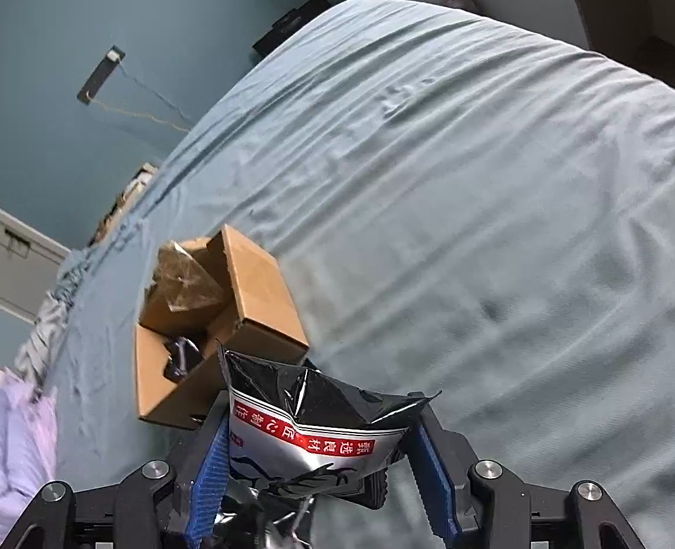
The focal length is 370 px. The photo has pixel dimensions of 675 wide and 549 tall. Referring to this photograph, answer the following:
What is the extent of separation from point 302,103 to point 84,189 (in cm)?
185.4

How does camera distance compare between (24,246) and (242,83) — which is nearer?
(242,83)

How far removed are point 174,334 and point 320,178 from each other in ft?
0.864

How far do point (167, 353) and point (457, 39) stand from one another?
21.95 inches

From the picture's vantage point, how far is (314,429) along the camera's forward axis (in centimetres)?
9.1

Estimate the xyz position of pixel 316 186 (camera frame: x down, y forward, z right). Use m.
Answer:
(-0.105, 0.425, -0.024)

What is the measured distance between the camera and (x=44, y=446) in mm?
635

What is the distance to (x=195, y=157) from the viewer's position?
769 mm

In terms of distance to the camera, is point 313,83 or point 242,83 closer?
point 313,83

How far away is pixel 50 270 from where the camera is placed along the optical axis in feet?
6.402

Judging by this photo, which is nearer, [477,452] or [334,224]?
[477,452]

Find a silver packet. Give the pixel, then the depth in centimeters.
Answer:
[315,427], 9.2 centimeters

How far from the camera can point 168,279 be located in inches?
14.64

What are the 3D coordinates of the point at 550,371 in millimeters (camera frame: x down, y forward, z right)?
(55, 188, 130)

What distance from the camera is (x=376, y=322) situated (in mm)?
289

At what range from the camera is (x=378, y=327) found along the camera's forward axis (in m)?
0.286

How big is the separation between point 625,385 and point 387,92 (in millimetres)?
419

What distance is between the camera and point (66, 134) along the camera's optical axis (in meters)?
1.495
